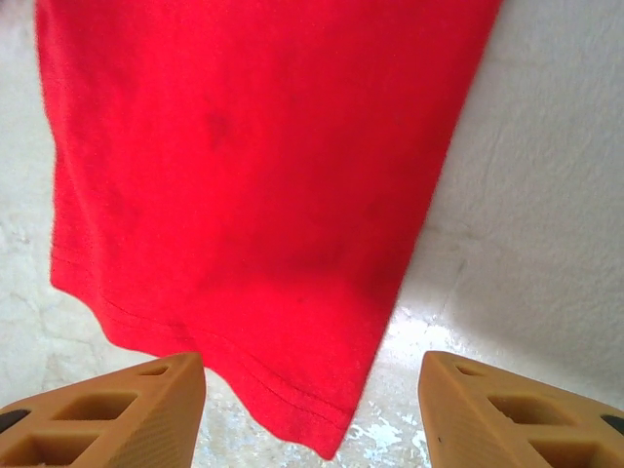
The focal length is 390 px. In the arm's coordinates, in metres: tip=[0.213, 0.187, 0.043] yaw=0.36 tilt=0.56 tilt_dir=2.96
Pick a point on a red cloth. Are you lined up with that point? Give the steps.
Red cloth: pixel (252, 146)
Where the gripper would land: (355, 327)
Offset right in the picture ~ -0.034 m
Offset up in the picture ~ 0.054 m
Picture right, in the arm's axes = (cos(yaw), sin(yaw)) = (cos(0.36), sin(0.36)) = (0.936, 0.352)
Picture up, in the arm's axes = (-sin(yaw), cos(yaw)) = (-0.352, 0.936)
Move = offset right * picture right + offset up * picture up = -0.034 * (0.936, 0.352) + 0.054 * (-0.352, 0.936) = (-0.051, 0.039) m
Goal = tip + move = (0.213, 0.187) + (-0.051, 0.039) = (0.162, 0.226) m
Length of the move = sqrt((-0.051)**2 + 0.039**2) = 0.064 m
Lined up (within 0.02 m)? 0.064 >= 0.02, so no
